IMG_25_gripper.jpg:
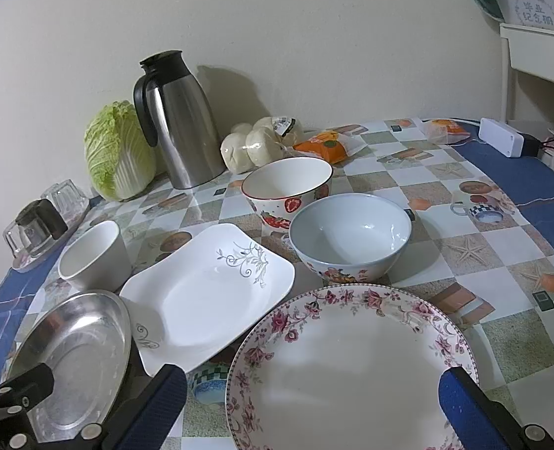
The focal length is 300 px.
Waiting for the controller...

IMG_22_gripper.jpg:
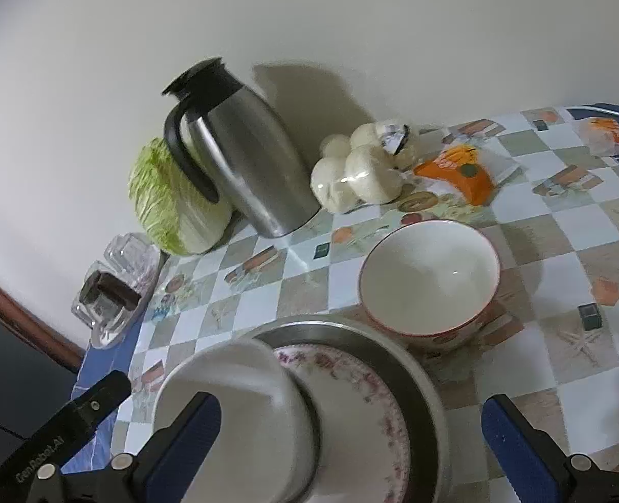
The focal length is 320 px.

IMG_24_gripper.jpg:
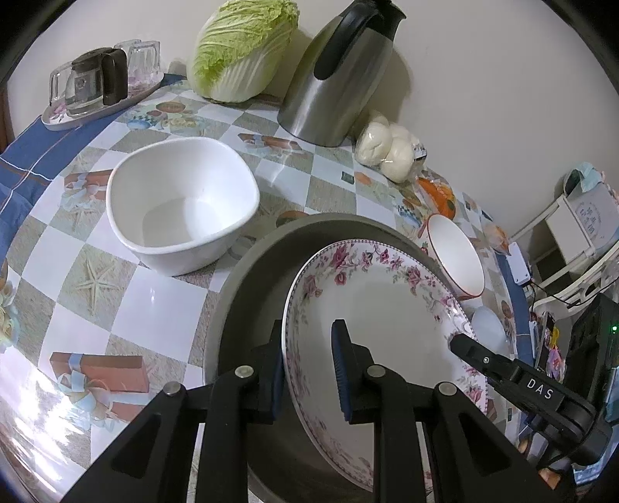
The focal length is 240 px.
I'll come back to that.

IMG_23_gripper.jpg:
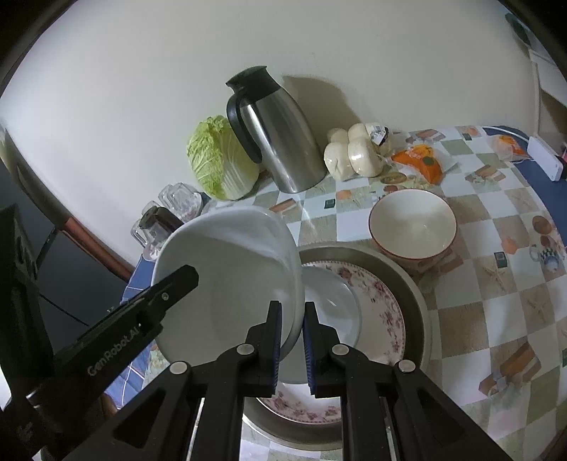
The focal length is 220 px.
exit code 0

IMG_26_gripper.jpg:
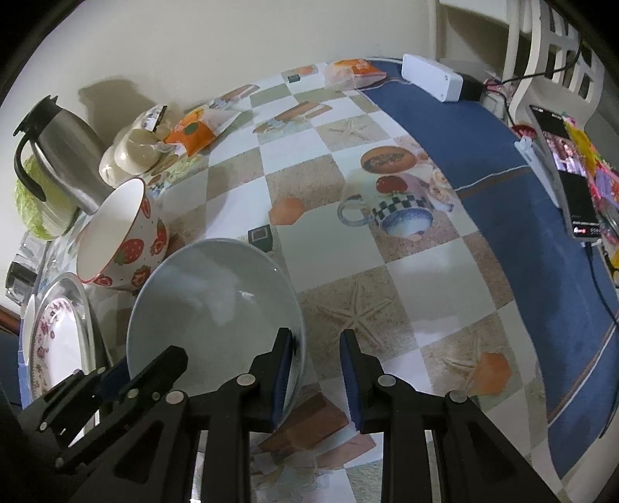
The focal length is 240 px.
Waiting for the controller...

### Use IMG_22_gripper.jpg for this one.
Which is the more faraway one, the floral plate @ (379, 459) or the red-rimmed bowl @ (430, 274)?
The red-rimmed bowl.

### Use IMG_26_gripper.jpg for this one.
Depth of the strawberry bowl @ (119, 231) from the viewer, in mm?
203 millimeters.

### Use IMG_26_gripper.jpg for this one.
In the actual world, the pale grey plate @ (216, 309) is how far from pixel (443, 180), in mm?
210 millimeters.

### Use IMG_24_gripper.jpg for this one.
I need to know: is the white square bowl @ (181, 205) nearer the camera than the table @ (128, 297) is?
No.

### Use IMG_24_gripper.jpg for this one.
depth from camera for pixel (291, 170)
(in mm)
283 millimeters.

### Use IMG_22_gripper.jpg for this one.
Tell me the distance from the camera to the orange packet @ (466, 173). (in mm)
320 millimeters.

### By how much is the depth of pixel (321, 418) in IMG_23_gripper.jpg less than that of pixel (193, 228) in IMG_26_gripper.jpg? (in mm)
50 millimeters.

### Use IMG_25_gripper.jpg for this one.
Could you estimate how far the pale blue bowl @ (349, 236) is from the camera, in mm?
318 millimeters.

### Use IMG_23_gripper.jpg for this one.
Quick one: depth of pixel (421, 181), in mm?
326 millimeters.

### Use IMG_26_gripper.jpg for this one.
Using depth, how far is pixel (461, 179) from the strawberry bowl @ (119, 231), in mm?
361 millimeters.

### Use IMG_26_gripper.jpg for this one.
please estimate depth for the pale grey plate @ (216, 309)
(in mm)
153 millimeters.

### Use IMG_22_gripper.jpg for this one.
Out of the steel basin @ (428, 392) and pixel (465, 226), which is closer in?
The steel basin @ (428, 392).

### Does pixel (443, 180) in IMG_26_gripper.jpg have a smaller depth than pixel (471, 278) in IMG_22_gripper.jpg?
Yes.

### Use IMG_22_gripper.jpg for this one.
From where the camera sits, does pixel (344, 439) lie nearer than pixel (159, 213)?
Yes.

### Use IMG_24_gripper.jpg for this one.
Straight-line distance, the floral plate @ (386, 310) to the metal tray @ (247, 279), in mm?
115 millimeters.

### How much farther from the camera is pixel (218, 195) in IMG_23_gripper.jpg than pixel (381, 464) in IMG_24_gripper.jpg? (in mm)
454 millimeters.

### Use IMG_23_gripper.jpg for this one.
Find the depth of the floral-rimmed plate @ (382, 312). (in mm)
210 millimeters.

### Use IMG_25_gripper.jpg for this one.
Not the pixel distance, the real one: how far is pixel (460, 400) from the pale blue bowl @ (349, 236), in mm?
250 millimeters.

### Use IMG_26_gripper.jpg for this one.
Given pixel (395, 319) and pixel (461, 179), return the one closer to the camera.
Pixel (395, 319).

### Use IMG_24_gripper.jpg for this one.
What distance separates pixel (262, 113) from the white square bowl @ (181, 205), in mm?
251 millimeters.

